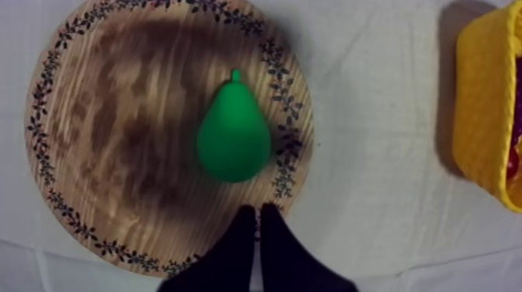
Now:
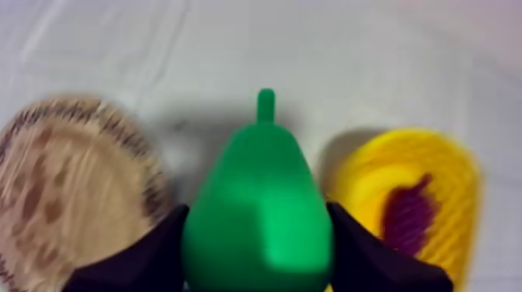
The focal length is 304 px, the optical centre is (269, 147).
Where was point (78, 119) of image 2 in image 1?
[155, 5]
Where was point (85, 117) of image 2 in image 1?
[166, 0]
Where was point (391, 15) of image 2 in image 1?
out of view
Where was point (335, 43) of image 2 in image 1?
out of view
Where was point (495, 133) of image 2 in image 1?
out of view
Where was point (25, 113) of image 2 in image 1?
[73, 20]
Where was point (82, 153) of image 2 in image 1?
[169, 44]
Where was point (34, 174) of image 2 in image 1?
[101, 90]
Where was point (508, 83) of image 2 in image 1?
out of view
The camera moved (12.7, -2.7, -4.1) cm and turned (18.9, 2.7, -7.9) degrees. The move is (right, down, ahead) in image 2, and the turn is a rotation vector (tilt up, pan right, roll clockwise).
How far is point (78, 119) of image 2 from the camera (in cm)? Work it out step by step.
Match in image 1: (155, 5)
Lens distortion: too large to triangulate
Estimated depth ~ 31.1 cm
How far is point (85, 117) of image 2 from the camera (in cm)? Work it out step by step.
Match in image 1: (166, 0)
Lens distortion: too large to triangulate
Estimated depth ~ 31.2 cm
